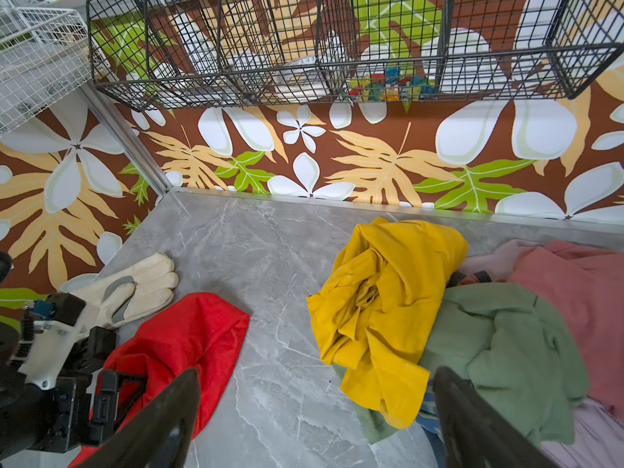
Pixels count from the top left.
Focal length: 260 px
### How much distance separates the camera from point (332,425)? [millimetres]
Looks like 351 mm.

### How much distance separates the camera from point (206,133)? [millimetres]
Looks like 612 mm.

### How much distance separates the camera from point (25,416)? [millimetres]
Looks like 253 mm.

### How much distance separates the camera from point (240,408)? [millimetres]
Looks like 386 mm.

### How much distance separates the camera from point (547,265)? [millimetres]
Looks like 335 mm.

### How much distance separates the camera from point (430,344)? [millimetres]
Looks like 299 mm.

